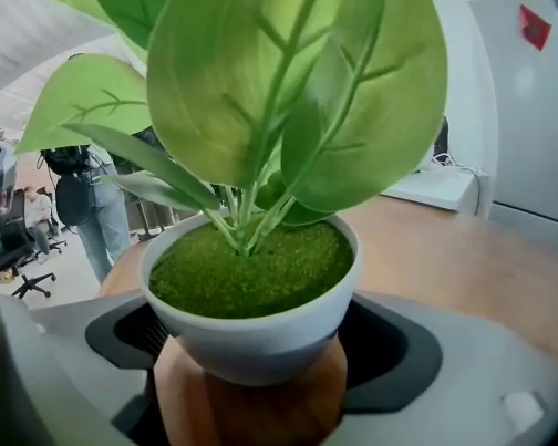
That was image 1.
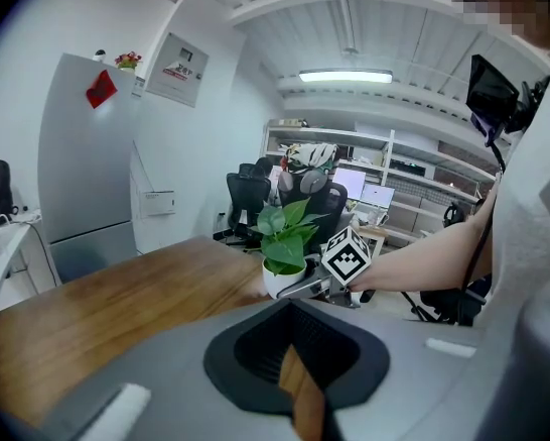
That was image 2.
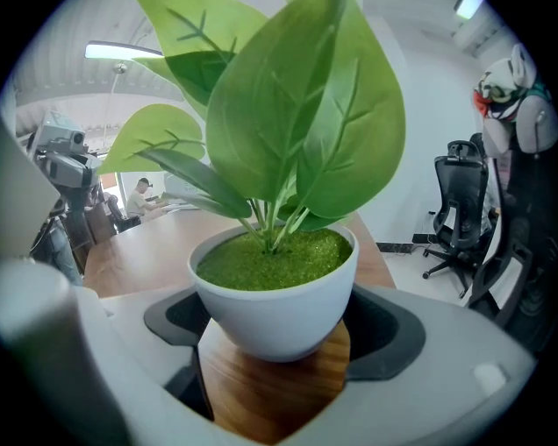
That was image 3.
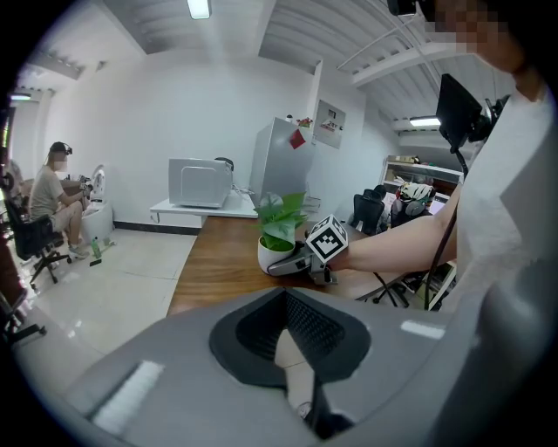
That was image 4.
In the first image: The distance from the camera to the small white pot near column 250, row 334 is 6.0 centimetres.
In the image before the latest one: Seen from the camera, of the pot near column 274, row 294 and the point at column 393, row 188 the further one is the point at column 393, row 188.
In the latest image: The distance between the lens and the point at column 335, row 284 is 35.2 centimetres.
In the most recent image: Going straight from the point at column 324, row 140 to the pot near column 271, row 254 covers 186.7 centimetres.
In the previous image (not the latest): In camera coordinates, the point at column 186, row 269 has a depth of 19.4 centimetres.
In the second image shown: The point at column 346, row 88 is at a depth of 202.5 centimetres.
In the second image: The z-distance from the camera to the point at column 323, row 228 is 98.7 centimetres.
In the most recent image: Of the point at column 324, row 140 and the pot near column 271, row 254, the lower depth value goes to the pot near column 271, row 254.
